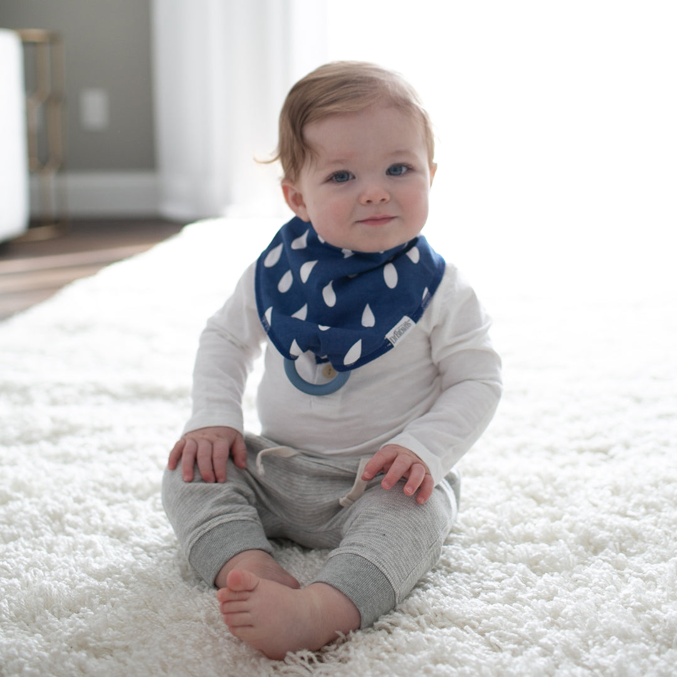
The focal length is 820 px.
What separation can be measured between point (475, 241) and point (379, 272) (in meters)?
1.75

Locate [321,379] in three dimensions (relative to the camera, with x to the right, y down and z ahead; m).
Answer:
(-0.02, 0.04, 0.83)

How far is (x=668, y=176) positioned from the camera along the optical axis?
2801mm

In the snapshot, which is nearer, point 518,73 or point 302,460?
point 302,460

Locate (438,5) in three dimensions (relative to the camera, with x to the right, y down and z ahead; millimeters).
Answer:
(334, -1111, 2732)

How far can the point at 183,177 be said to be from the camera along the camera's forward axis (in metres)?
3.24

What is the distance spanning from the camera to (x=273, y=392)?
87cm

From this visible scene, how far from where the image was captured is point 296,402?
84 centimetres

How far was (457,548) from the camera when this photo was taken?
0.79 metres

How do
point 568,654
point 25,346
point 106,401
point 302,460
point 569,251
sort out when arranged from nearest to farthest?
1. point 568,654
2. point 302,460
3. point 106,401
4. point 25,346
5. point 569,251

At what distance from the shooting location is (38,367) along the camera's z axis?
1.35m

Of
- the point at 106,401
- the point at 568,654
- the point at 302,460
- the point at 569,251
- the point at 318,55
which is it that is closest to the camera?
the point at 568,654

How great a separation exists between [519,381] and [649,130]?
181 centimetres

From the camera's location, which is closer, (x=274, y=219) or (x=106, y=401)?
(x=106, y=401)

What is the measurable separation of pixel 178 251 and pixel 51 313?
74 cm

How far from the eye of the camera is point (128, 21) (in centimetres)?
324

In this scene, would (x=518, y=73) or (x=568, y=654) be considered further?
(x=518, y=73)

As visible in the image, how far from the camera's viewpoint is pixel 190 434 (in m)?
0.83

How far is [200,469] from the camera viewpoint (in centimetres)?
78

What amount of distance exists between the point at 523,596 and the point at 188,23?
2.84 meters

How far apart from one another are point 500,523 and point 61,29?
3.05 m

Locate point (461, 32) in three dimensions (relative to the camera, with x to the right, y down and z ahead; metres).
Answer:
(0.41, -1.02, 2.72)

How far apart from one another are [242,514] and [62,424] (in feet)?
1.50
